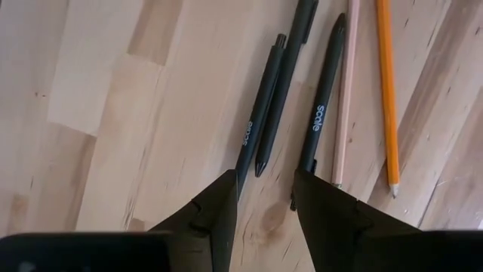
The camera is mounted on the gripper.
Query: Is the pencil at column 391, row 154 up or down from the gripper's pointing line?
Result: Shift down.
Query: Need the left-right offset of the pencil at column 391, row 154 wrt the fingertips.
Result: I'd say 9.8 centimetres to the right.
